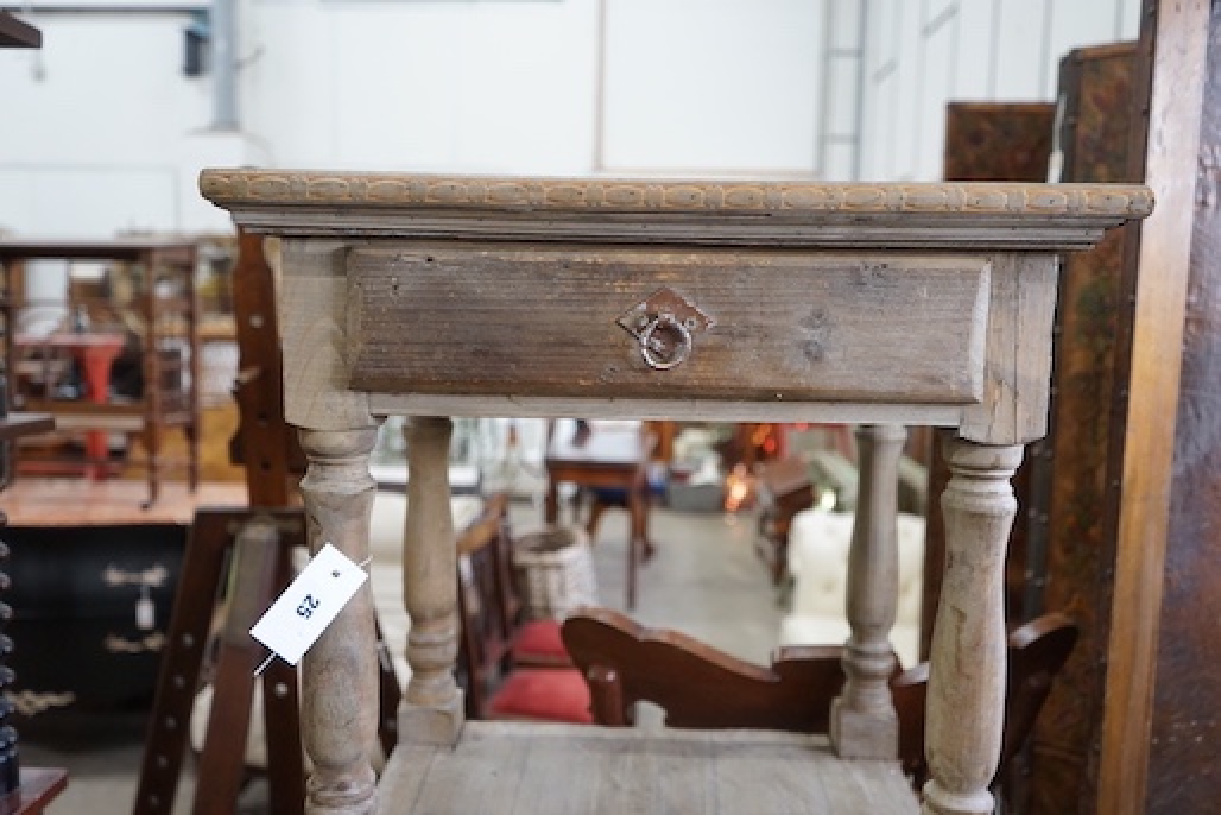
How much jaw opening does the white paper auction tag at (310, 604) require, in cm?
About 3 cm
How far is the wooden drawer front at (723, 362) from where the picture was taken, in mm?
About 951 mm
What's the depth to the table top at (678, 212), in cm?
About 92 cm
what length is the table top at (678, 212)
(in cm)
About 54 cm
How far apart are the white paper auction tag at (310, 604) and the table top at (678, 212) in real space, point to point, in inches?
About 13 in
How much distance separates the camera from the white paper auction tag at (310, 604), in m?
About 0.98 m
